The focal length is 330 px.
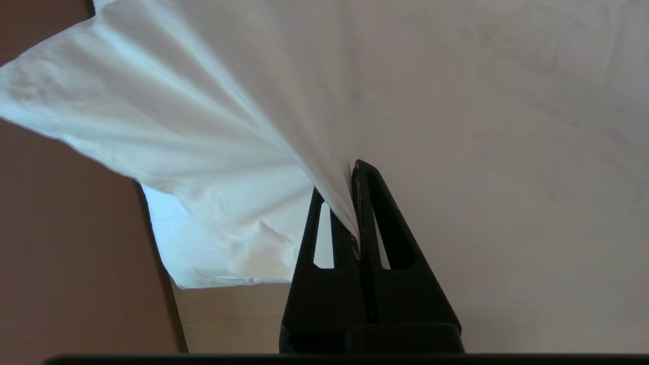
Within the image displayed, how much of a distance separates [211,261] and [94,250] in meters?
0.99

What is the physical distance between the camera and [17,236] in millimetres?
1117

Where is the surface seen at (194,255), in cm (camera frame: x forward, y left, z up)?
(65.4, 26.3, -14.3)

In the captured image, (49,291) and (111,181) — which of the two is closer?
(49,291)

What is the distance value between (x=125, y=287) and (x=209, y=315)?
14.87 inches

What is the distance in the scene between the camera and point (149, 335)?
1.42 metres

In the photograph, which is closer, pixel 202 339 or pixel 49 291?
pixel 49 291

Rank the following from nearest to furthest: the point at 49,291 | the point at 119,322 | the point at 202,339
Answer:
the point at 49,291, the point at 119,322, the point at 202,339

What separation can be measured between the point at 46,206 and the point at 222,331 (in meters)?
0.86

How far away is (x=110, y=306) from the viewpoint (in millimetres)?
1314

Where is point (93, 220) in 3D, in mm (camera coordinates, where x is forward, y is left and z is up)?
(1337, 958, -147)

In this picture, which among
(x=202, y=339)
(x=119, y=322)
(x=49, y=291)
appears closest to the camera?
(x=49, y=291)

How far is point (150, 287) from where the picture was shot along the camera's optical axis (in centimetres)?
147.8

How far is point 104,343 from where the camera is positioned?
4.135 feet

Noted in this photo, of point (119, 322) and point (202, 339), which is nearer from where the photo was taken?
point (119, 322)

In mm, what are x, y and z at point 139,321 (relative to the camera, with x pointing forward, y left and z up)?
(1396, 801, -587)

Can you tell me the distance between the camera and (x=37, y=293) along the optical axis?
112.6 cm

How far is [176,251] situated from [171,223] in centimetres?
6.0

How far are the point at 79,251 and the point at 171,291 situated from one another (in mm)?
445

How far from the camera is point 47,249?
3.864ft

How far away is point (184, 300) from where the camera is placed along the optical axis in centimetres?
155.1

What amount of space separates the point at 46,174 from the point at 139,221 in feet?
1.32

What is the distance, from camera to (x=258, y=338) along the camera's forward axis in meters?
1.42
